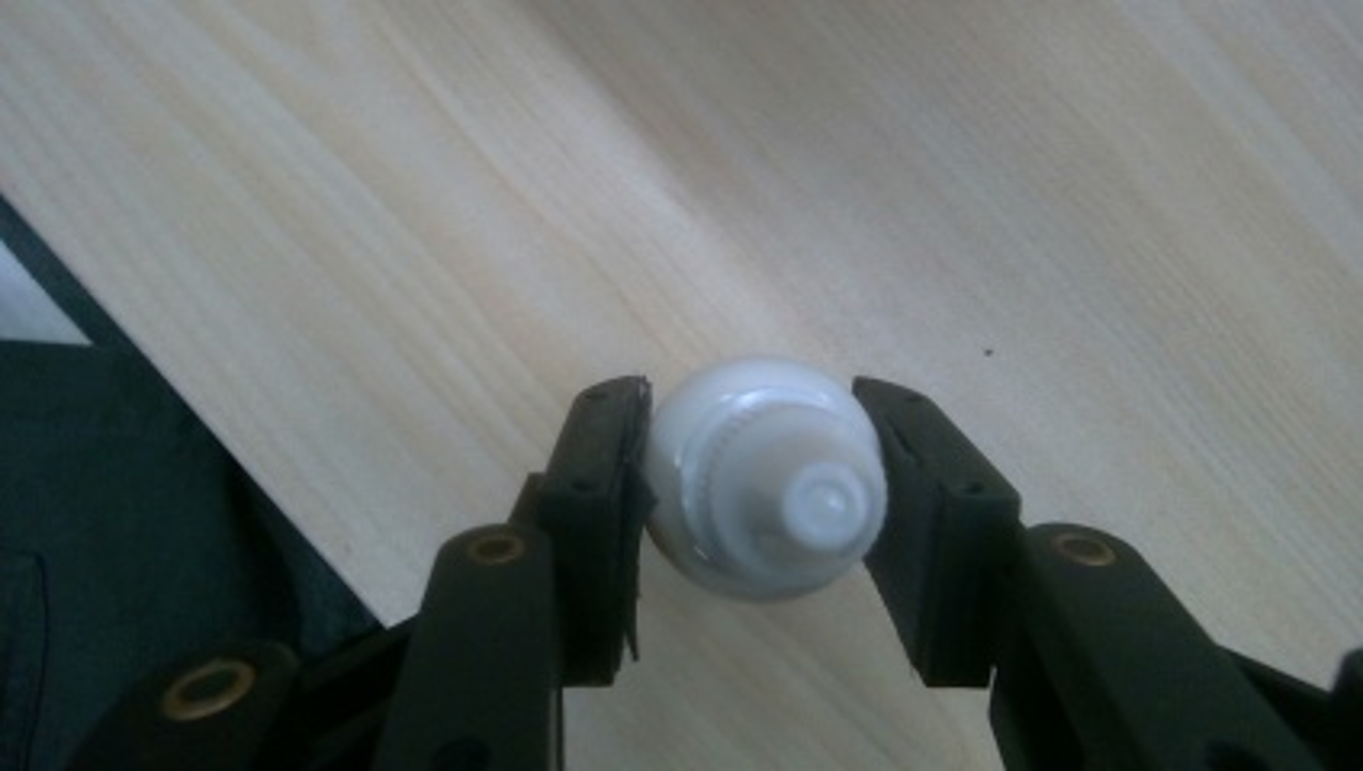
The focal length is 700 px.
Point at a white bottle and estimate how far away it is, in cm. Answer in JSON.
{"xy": [766, 483], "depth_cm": 7.3}
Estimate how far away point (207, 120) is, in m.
0.134
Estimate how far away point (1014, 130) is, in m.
0.140
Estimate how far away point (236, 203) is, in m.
0.134
